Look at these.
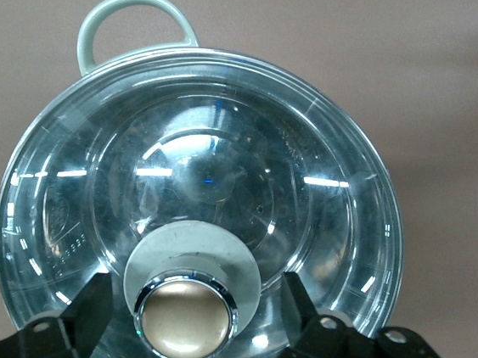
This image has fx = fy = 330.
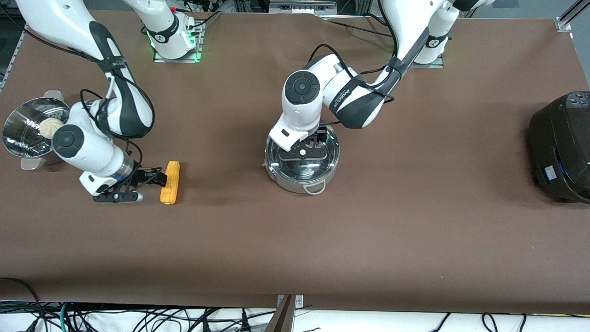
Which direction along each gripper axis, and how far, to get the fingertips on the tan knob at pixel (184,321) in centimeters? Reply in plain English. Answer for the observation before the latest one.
Seen from the gripper's frame, the fingertips reach the tan knob at pixel (184,321) by moving 0.4 cm left, 0.5 cm down and 2.5 cm back.
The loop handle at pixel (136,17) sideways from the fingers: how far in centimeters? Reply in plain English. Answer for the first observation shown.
Laterally, the loop handle at pixel (136,17) lies away from the gripper tips by 6.4 cm left.
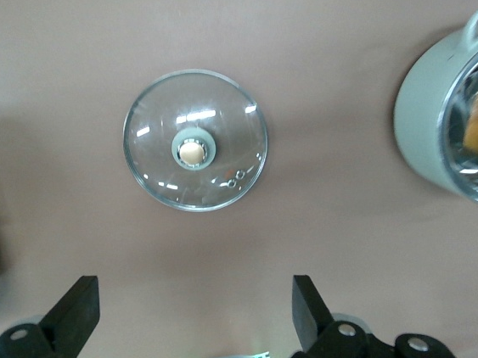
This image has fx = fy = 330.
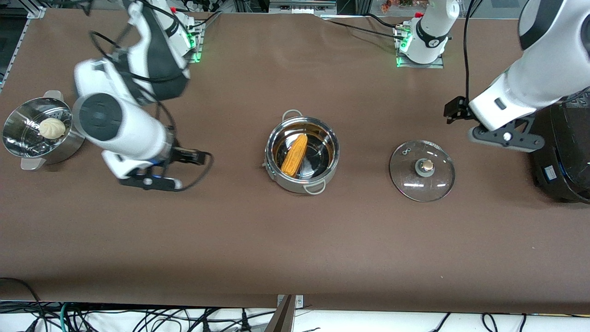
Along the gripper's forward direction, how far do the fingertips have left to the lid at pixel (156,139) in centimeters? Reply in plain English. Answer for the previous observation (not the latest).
Along where the gripper points, the separation between its tips and the lid at pixel (156,139) is 39.3 cm.
